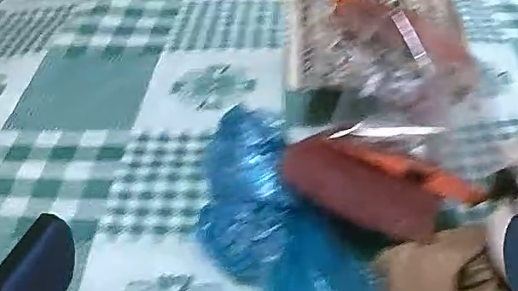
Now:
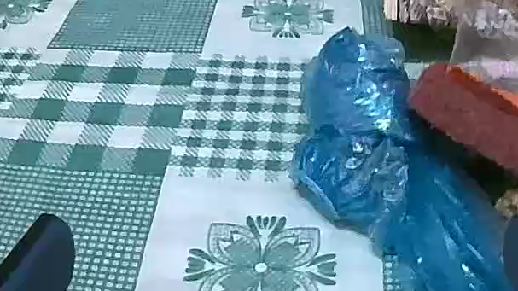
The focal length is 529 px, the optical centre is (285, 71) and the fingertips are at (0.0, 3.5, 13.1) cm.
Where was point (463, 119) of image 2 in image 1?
[328, 187]
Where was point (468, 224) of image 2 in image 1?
[340, 280]
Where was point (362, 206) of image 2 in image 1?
[247, 266]
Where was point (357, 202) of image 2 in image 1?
[243, 263]
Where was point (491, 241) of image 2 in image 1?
out of view
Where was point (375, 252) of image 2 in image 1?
out of view
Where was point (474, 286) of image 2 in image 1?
out of view
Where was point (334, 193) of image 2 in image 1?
[224, 255]
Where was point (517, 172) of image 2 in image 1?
[383, 232]
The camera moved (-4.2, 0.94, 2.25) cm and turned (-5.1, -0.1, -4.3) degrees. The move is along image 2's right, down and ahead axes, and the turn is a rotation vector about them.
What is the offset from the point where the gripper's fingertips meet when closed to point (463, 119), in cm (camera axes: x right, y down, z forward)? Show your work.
Same point in image 1: (328, 187)
Lens distortion: small
With the camera's turn undone = (328, 187) rotated by (5.1, 0.1, 4.3) degrees = (321, 141)
Disparity in x = 321 - 463 = -142 px
Pixels from centre = 321 - 285 = 36 px
Depth = (focal length * move right - pixels from centre * move ahead) / disparity = (529 * (-4.2) - 36 * 2.25) / (-142) = (-2221.8 - 81) / (-142) = -2302.8 / (-142) = 16.2 cm
Right of the camera: about 5.7 cm
Down from the camera: about 1.6 cm
From the fingertips = (right, down, depth) - fingertips = (5.7, 1.6, 16.2) - (0.0, 3.5, 13.1) = (5.7, -1.9, 3.1) cm
Between the fingers? no
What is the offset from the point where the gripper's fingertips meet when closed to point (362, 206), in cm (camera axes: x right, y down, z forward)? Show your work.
Same point in image 1: (247, 266)
Lens distortion: small
With the camera's turn undone = (247, 266) rotated by (5.1, 0.1, 4.3) degrees = (237, 211)
Disparity in x = 237 - 362 = -125 px
Pixels from centre = 237 - 285 = -48 px
Depth = (focal length * move right - pixels from centre * move ahead) / disparity = (529 * (-4.2) - (-48) * 2.25) / (-125) = (-2221.8 - (-108)) / (-125) = -2113.8 / (-125) = 16.9 cm
Right of the camera: about 2.5 cm
Down from the camera: about 4.5 cm
From the fingertips = (right, down, depth) - fingertips = (2.5, 4.5, 16.9) - (0.0, 3.5, 13.1) = (2.5, 1.0, 3.8) cm
Between the fingers? no
